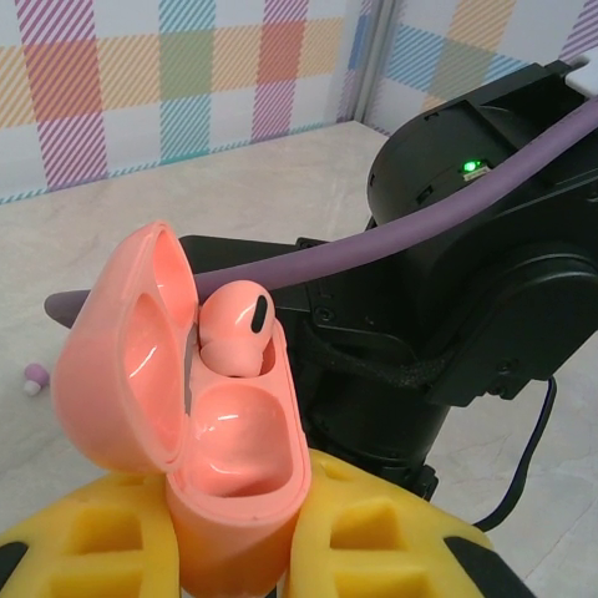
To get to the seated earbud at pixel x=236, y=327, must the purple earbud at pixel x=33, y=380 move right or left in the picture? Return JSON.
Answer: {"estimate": "right"}
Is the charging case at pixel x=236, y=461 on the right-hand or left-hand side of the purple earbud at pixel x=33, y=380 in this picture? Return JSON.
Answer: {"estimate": "right"}
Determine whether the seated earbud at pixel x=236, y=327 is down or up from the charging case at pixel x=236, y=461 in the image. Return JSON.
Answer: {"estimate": "up"}
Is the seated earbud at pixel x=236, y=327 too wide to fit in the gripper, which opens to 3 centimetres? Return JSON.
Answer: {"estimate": false}
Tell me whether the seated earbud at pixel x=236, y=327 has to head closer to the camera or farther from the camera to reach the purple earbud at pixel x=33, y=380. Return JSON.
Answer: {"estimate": "farther"}
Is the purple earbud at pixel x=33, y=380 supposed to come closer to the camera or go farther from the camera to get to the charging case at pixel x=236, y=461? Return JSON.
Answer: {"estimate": "closer"}
